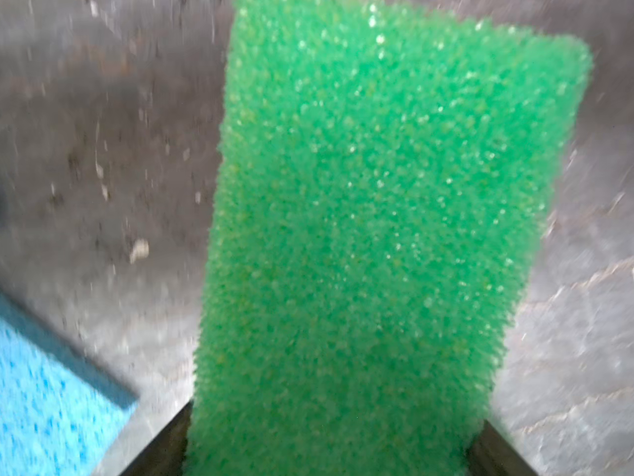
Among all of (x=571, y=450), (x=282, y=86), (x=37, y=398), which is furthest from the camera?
(x=571, y=450)

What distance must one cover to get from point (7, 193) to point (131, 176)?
0.073 metres

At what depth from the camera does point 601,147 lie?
0.212 meters

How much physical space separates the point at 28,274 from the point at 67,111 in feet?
0.307

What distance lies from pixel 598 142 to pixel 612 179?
0.97 inches

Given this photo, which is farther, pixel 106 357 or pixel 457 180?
pixel 106 357

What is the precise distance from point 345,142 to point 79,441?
217 mm

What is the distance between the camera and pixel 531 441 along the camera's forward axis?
8.11 inches

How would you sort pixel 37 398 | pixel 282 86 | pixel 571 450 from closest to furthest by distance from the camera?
pixel 282 86 < pixel 37 398 < pixel 571 450

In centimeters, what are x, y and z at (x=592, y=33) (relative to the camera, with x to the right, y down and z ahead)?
(18.5, -12.8, 21.4)

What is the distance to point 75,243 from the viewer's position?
0.202 m

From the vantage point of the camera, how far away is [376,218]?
0.064m

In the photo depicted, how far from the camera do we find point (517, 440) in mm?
206

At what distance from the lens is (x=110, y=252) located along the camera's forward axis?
0.663ft

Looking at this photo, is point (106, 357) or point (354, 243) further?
point (106, 357)

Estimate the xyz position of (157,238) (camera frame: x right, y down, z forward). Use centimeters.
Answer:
(-9.7, 0.0, 20.3)

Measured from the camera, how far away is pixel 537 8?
0.214 metres

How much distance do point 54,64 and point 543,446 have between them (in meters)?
0.375

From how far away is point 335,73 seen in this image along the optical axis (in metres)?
0.060

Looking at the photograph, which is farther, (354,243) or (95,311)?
(95,311)

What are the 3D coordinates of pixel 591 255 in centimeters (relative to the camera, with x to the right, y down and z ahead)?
(17.9, 1.1, 21.0)

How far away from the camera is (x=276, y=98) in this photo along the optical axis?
6.1cm

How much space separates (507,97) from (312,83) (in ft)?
0.118
